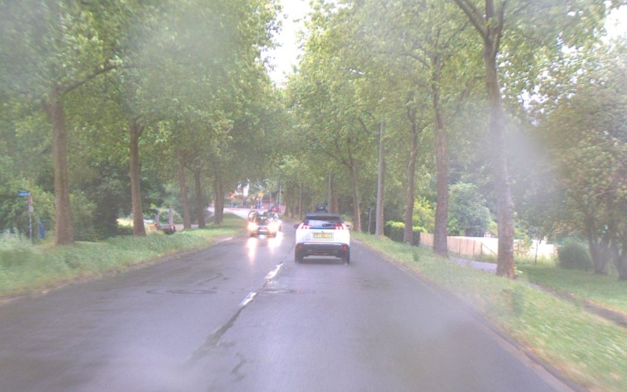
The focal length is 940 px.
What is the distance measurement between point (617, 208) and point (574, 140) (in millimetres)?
3152

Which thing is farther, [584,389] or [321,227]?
[321,227]

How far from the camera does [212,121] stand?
4622 centimetres

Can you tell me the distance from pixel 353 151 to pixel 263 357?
58.2 m

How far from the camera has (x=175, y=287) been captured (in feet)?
63.7

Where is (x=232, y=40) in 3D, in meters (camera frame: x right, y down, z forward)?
(-2.92, -5.37, 34.47)

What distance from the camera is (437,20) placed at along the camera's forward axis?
3015 centimetres

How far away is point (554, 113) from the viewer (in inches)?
1762

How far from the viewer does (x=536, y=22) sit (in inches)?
976

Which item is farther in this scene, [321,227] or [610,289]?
[610,289]

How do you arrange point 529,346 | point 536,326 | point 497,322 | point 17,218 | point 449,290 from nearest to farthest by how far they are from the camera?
point 529,346
point 536,326
point 497,322
point 449,290
point 17,218

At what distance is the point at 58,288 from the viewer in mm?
18313

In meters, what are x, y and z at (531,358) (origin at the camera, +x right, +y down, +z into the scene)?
(2.45, 1.74, 10.45)

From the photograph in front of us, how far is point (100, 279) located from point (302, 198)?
9.07m

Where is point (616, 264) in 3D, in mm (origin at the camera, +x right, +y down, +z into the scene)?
(14765, 3157, 45159)

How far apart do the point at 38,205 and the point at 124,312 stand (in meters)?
48.5

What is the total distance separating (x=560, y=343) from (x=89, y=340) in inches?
219

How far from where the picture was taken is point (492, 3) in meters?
25.1

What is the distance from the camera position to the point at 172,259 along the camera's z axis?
31.8 meters

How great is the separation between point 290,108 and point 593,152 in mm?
35616

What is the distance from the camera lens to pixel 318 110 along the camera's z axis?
65.3 metres

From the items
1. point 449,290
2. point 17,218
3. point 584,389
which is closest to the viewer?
point 584,389

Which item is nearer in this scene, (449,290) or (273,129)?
(449,290)
